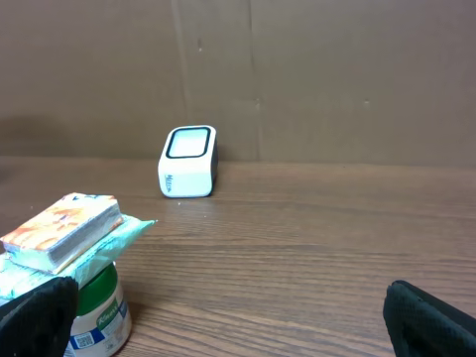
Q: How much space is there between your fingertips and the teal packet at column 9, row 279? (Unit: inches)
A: 8.5 in.
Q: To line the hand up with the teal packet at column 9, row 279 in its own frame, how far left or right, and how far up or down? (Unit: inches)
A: Left by 6.4 in, then down by 3.7 in.
